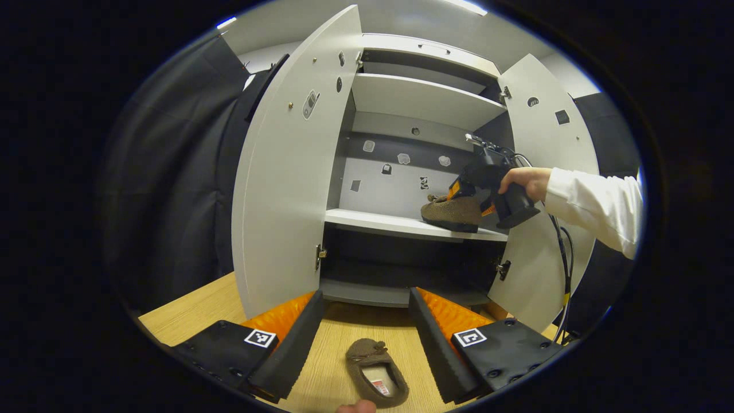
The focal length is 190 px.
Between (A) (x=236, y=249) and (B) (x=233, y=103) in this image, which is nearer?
(A) (x=236, y=249)

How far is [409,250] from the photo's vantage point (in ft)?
2.340

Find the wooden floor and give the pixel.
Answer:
(206, 312)

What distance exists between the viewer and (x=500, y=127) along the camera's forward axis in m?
0.485

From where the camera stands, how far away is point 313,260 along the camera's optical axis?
0.378 meters

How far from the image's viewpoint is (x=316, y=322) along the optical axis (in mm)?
122

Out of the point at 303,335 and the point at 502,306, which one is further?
the point at 502,306

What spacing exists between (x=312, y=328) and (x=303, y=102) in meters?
0.296

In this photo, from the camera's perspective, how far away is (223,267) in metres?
0.862

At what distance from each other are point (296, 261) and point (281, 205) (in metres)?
0.123

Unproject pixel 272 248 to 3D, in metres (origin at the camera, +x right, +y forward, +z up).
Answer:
(-0.116, 0.202, -0.054)

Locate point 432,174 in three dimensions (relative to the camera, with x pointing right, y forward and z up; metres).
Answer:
(0.292, 0.747, 0.174)

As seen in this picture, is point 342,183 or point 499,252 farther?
point 342,183

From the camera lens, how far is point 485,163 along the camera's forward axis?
0.964 ft

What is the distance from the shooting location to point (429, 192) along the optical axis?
0.755 metres

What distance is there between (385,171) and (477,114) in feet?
1.635

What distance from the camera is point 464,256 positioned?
2.177ft

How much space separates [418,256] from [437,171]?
1.384 feet
